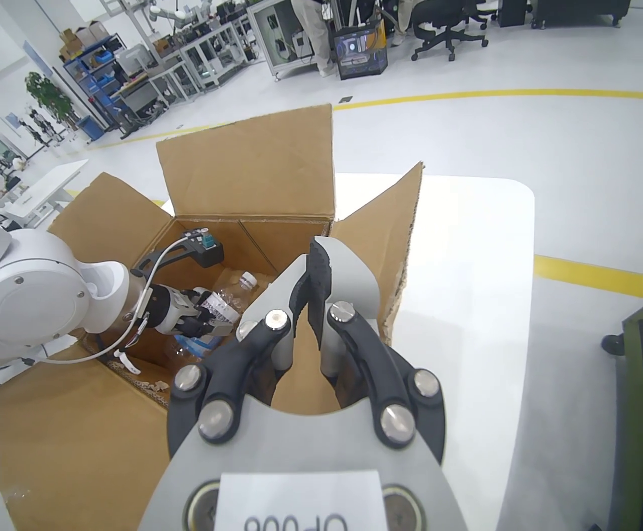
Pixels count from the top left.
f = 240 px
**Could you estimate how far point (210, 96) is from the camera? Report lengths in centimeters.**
roughly 394.7 cm

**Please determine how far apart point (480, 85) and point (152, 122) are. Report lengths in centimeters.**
roughly 496.1 cm

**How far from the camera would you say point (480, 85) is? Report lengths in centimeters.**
roughly 173.2 cm

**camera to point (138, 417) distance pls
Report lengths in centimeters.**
roughly 20.5 cm

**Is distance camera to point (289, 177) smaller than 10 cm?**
nope

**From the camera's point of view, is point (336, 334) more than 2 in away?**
yep

